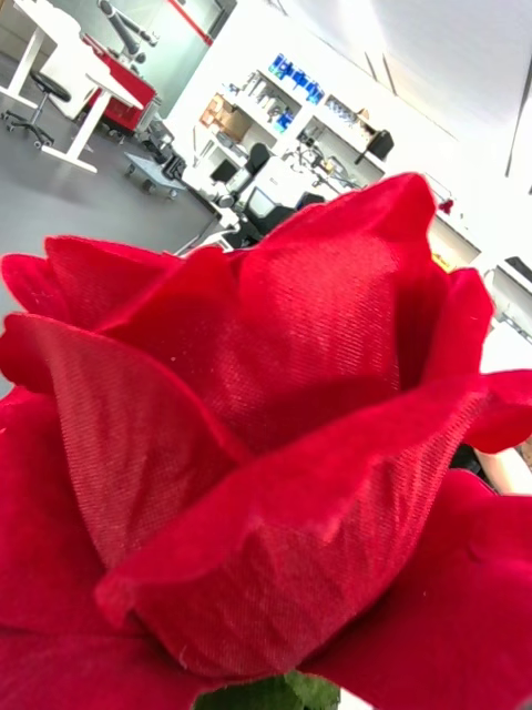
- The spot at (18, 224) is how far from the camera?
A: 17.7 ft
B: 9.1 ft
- B
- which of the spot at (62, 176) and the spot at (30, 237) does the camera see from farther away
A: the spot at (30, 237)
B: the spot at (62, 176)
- B
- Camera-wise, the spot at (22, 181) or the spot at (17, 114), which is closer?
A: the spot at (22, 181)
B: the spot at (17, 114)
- A
